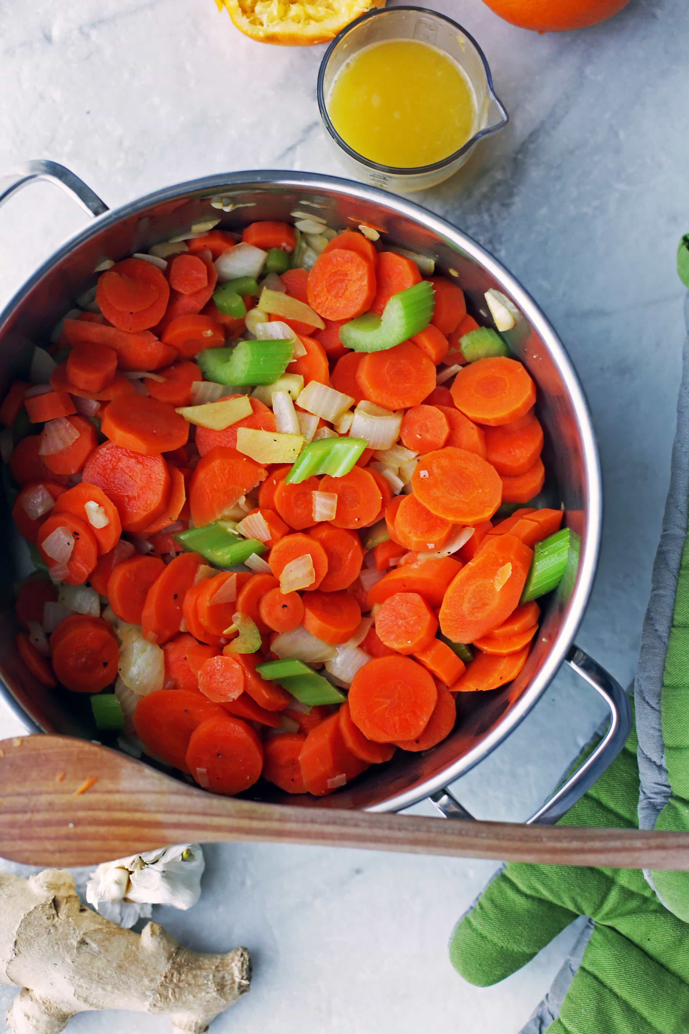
- nearer item, the pot handle at (590, 763) vs the surface at (304, 80): the pot handle at (590, 763)
- the green celery stalk piece at (246, 362) camera distance: 0.436 m
- lens-to-chopped white onion at (302, 646) distance: 0.436 m
- measured depth of the sliced carrot at (486, 589): 0.417 m
